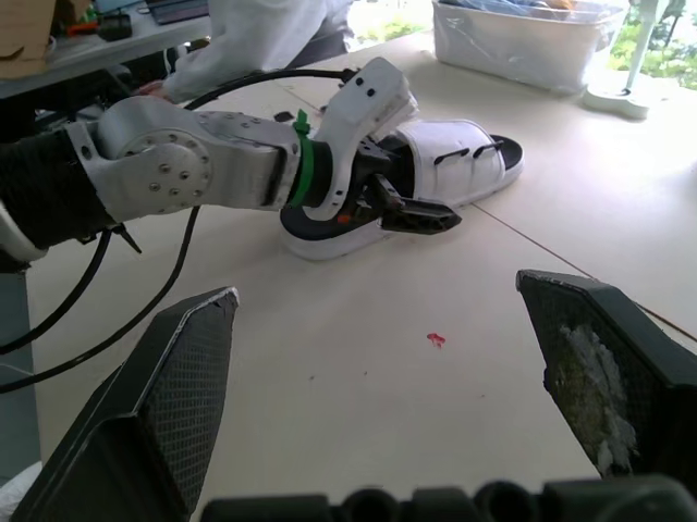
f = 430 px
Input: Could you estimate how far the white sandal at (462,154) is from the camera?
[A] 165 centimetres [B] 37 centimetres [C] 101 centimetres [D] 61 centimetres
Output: B
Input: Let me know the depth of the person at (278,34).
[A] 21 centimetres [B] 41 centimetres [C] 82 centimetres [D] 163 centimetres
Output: C
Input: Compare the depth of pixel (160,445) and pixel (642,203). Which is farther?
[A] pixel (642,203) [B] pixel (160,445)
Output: A
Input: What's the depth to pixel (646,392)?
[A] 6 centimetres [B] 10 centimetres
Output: A
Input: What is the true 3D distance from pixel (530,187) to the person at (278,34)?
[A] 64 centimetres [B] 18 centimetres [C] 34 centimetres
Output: A
